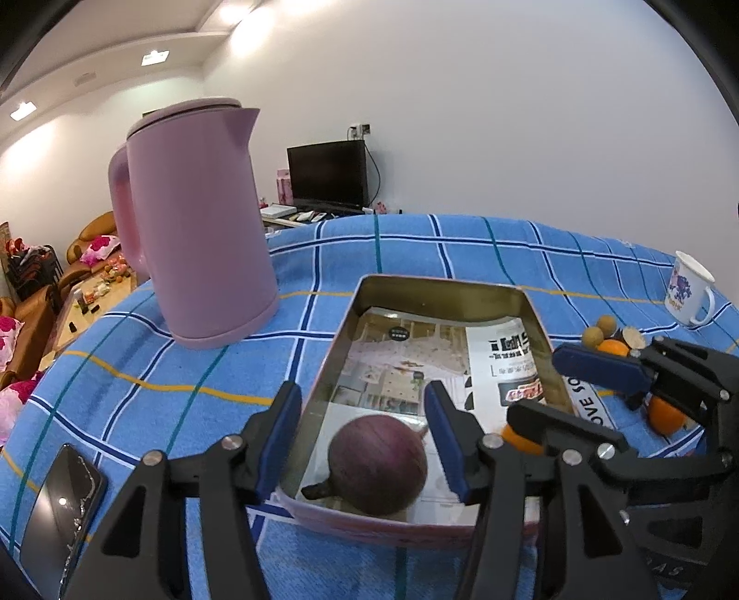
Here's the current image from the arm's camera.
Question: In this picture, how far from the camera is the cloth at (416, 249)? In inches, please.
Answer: 13.0

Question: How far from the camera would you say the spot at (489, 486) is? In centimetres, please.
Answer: 5.9

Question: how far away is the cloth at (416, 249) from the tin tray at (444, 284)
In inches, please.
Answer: 4.1

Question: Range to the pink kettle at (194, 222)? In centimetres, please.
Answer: 19.4

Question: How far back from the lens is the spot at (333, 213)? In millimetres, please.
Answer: 1827

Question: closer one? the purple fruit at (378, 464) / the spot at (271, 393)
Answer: purple fruit at (378, 464)

